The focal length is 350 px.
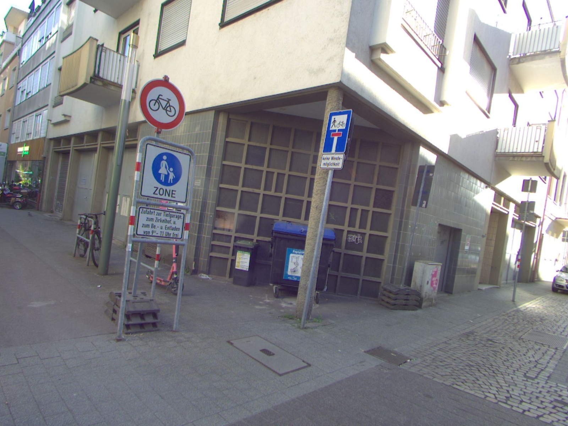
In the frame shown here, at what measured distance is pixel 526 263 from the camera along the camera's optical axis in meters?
19.6

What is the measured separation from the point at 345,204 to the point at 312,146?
4.79 ft

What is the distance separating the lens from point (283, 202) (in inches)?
311

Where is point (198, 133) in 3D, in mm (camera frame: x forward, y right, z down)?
(8147, -1981, -1774)

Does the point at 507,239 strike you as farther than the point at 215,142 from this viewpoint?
Yes

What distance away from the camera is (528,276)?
1955 cm

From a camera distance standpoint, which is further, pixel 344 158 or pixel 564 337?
pixel 564 337

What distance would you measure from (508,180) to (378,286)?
28.7 feet

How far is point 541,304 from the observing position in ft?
39.4

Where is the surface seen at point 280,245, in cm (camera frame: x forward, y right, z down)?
(675, -8, 60)

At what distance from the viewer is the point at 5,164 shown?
30528mm

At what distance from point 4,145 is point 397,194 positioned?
2998 centimetres

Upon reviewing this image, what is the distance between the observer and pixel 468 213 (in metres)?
10.8

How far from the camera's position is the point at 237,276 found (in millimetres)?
7405

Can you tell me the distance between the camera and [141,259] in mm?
8868

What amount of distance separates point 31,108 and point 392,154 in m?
23.2

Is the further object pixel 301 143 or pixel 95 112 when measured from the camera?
pixel 95 112

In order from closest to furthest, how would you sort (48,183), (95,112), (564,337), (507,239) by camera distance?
(564,337)
(95,112)
(507,239)
(48,183)

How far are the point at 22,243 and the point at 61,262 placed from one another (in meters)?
2.53

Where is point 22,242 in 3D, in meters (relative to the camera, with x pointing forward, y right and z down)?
(8.93, -6.81, 0.74)

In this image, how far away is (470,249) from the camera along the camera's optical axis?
11.3m

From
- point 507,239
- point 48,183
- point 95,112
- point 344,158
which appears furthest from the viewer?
point 48,183

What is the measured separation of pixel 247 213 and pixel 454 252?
6706 mm
